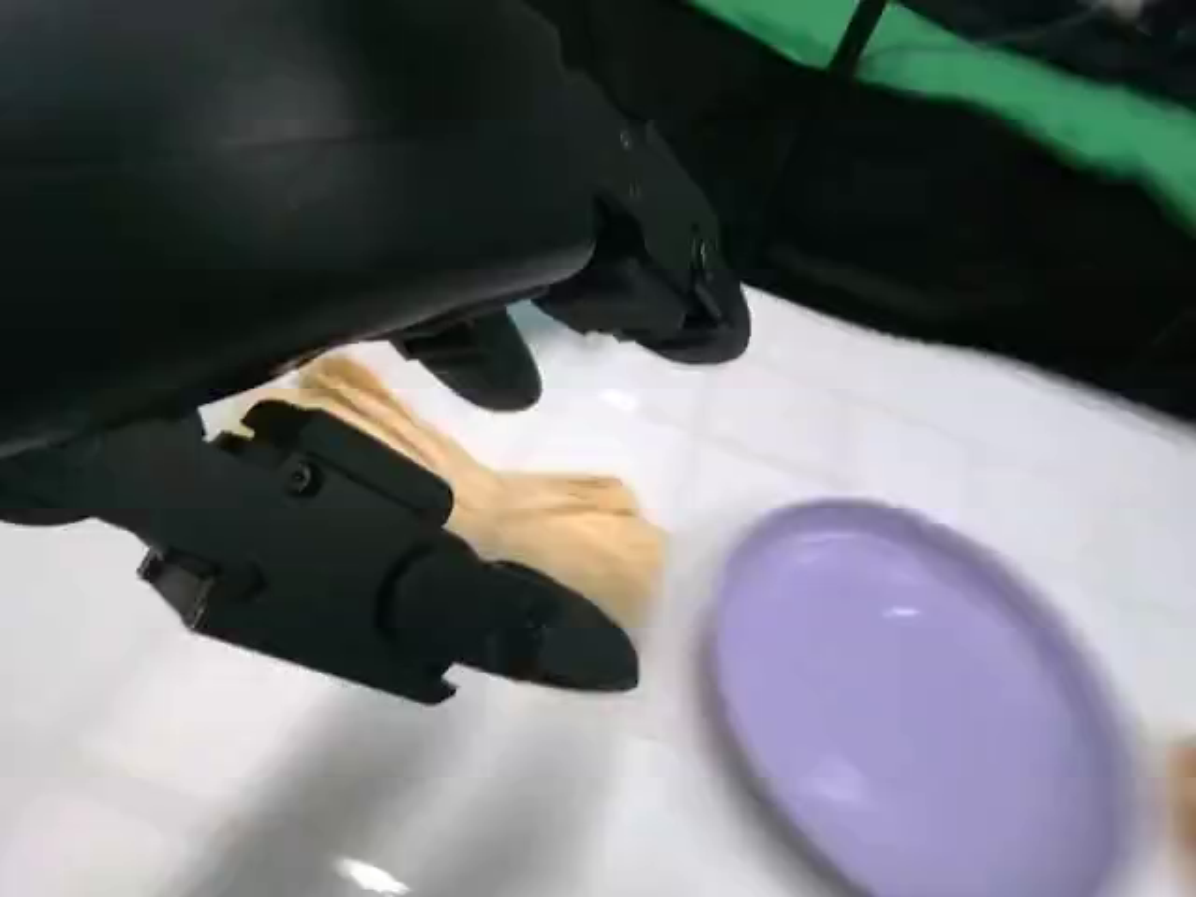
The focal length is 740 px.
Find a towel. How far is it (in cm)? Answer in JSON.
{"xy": [552, 533], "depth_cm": 35.7}
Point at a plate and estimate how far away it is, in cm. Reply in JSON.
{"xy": [916, 701], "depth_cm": 34.5}
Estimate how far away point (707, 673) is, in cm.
33.0
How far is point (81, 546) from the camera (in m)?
0.29
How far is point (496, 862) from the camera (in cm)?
25.6
